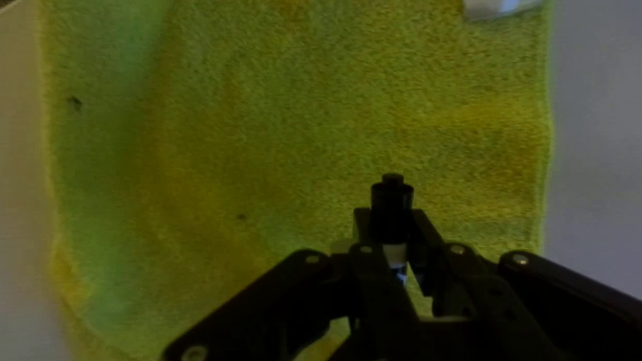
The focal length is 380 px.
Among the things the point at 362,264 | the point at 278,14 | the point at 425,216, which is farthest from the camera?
the point at 278,14

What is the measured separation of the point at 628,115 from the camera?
189 mm

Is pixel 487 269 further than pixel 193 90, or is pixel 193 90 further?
pixel 193 90

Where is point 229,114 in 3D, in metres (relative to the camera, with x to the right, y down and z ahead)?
(-0.051, -0.037, 0.212)

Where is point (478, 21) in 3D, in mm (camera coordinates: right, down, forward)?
(80, -81, 190)

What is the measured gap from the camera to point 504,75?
194 mm

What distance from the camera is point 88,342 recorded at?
0.25 m

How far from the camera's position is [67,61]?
0.20 meters

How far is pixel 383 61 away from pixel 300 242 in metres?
0.11

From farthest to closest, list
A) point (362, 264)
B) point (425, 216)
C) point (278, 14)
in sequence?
point (278, 14) > point (425, 216) > point (362, 264)

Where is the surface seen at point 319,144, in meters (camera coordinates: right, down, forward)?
(-0.001, -0.020, 0.211)

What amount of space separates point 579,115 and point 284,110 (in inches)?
6.01

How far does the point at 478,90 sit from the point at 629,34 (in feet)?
0.23

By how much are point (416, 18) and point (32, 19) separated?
0.20 meters

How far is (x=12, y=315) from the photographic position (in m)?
0.25

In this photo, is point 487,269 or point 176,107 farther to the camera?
point 176,107

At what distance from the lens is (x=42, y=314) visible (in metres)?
0.25

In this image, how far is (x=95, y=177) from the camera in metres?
0.22

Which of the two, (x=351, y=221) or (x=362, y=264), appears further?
(x=351, y=221)

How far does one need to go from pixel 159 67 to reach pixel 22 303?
0.600 ft

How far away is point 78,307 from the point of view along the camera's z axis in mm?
242

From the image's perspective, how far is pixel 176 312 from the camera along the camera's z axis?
23.9 centimetres
